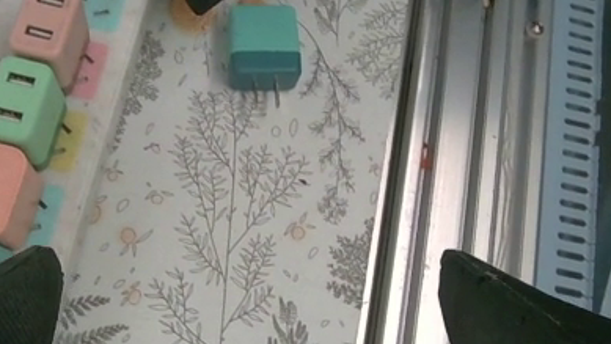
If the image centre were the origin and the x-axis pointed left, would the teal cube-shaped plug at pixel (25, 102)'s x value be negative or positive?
Positive
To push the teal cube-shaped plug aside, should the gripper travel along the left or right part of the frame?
Left
